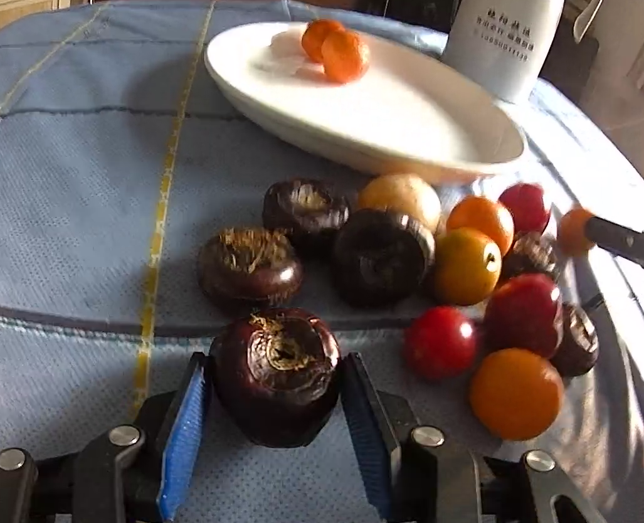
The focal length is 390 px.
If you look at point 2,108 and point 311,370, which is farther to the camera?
point 2,108

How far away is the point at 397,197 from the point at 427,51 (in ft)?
1.49

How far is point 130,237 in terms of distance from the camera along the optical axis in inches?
6.33

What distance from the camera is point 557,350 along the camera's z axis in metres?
0.15

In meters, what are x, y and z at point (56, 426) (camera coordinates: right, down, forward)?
(-0.089, 0.057, 0.100)

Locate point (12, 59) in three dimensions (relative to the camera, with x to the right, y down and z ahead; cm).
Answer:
(-30.8, -21.3, 25.9)

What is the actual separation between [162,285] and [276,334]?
0.202ft

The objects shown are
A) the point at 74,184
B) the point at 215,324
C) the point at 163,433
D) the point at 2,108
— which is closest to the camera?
the point at 163,433

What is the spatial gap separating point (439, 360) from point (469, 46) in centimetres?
46.5

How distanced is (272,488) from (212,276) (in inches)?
3.07

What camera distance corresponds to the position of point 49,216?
15.6 centimetres

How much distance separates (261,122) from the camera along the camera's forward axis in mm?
209

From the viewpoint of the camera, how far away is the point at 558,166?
1.167 feet

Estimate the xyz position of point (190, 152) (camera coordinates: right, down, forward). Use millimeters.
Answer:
(-76, -65, 212)

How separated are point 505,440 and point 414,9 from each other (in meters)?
1.25

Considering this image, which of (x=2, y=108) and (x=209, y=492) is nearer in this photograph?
(x=209, y=492)

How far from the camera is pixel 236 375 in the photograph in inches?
4.20

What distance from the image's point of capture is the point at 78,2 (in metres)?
0.73

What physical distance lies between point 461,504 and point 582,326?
0.16m

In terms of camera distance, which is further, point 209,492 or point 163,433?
point 209,492

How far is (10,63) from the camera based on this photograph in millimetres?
253

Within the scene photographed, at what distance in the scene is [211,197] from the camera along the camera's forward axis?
19.1cm

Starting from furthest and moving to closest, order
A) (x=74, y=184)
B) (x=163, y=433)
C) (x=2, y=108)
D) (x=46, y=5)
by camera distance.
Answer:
(x=46, y=5), (x=2, y=108), (x=74, y=184), (x=163, y=433)
